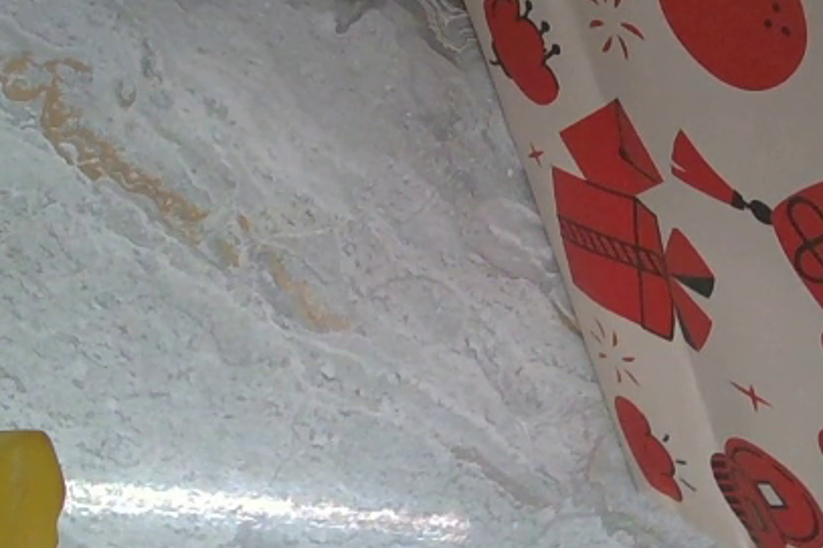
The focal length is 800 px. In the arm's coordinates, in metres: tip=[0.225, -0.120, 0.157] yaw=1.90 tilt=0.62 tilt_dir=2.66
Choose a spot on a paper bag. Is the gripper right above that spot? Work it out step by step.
Paper bag: at (783, 51)
Going straight down, the gripper lands at: (212, 283)
Error right in the picture ~ 0.084 m
Error up in the picture ~ 0.056 m
Picture right, in the arm's axes = (cos(yaw), sin(yaw)) = (cos(1.90), sin(1.90)) = (-0.323, 0.946)
Picture up, in the arm's axes = (-sin(yaw), cos(yaw)) = (-0.946, -0.323)
Move = error right * picture right + error up * picture up = 0.084 * (-0.323, 0.946) + 0.056 * (-0.946, -0.323) = (-0.080, 0.061) m
Target = tip + move = (0.225, -0.120) + (-0.080, 0.061) = (0.145, -0.059) m
Length of the move = sqrt((-0.080)**2 + 0.061**2) = 0.101 m
Lined up (within 0.02 m)? 0.101 >= 0.02, so no
